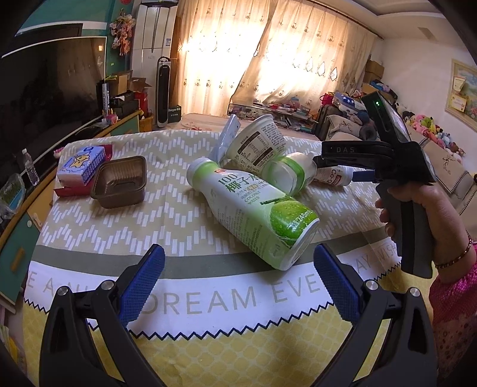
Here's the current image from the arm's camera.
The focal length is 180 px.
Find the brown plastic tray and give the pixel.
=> (x=120, y=181)
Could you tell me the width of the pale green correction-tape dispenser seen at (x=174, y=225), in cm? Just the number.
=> no pale green correction-tape dispenser visible
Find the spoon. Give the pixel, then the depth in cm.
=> can't see any spoon
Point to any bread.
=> bread not found
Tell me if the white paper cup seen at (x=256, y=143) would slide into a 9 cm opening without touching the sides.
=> yes
